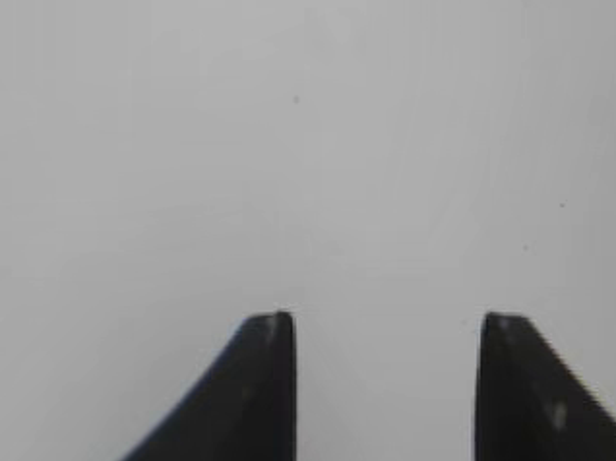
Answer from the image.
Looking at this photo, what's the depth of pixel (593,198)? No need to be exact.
approximately 16 inches
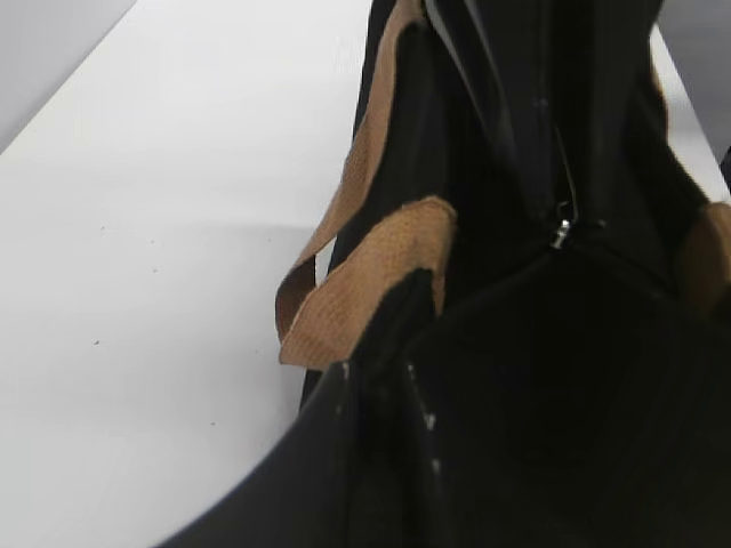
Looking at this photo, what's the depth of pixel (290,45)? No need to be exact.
approximately 24 inches
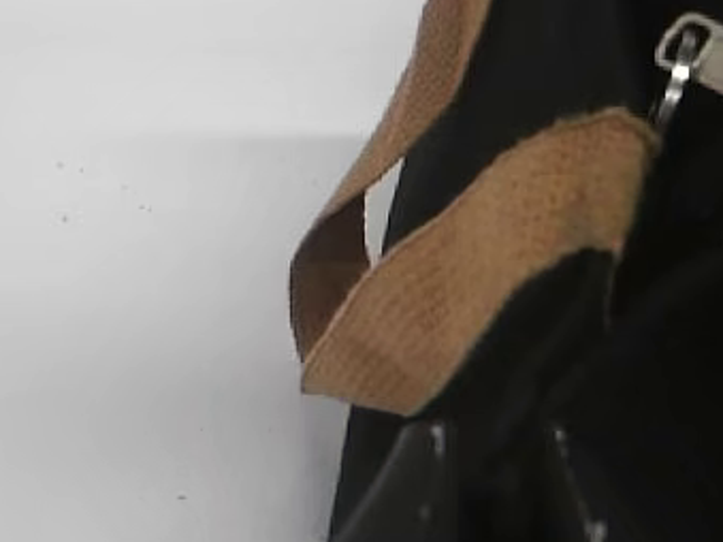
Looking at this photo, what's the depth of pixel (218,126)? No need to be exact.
approximately 17 inches
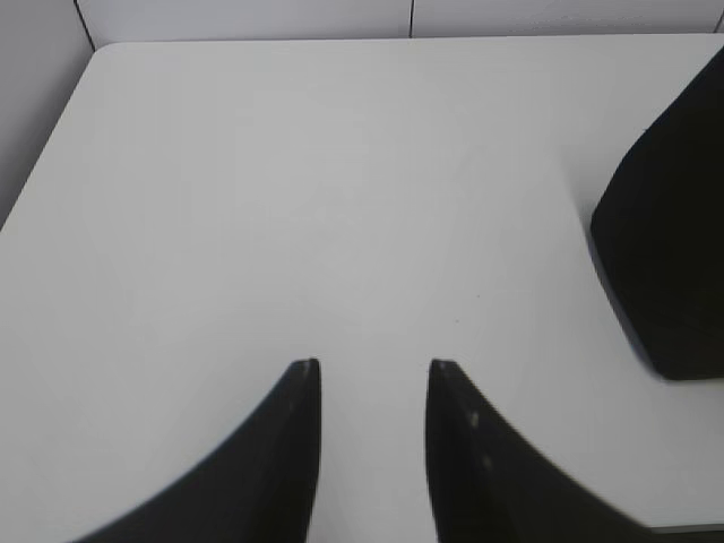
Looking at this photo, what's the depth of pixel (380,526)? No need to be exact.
approximately 12 inches
